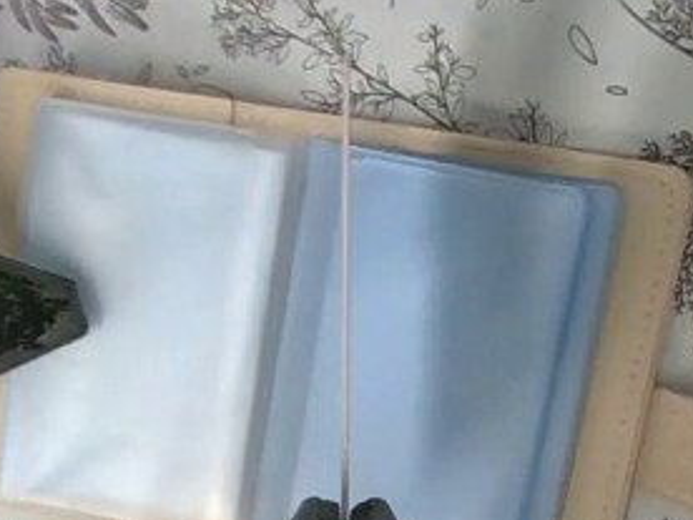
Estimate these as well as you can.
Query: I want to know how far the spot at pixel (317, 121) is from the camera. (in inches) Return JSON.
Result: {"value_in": 9.6}
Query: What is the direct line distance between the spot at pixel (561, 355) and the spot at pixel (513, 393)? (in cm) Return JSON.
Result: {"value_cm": 1.2}
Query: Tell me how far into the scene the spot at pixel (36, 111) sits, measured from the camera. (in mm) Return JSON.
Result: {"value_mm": 271}
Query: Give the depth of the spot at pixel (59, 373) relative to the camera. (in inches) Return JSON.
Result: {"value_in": 10.4}
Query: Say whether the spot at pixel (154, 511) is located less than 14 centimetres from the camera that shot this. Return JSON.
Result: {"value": false}
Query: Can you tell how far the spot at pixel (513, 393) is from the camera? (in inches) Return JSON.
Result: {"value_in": 8.5}
